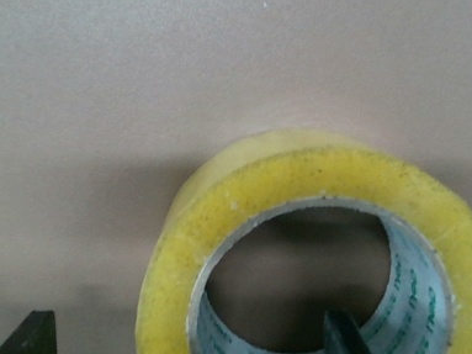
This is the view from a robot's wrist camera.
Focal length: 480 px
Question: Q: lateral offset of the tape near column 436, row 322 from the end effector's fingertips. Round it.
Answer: 0.08 metres right.

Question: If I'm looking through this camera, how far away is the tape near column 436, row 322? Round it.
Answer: Approx. 0.14 metres.

